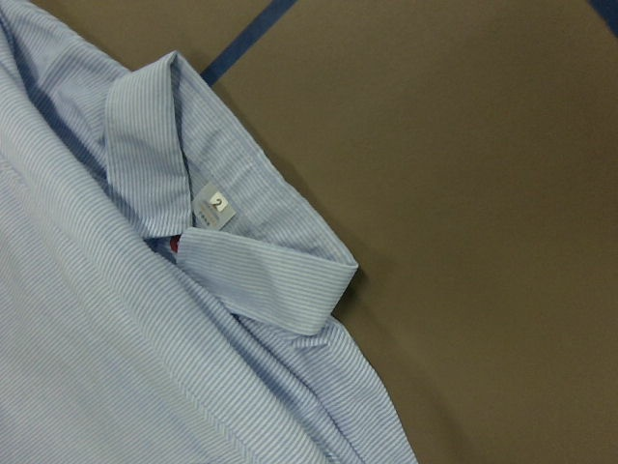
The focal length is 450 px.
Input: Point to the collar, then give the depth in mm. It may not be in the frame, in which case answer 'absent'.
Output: 260,262, 256 mm
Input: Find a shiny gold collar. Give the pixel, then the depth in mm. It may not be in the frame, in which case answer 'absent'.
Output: absent
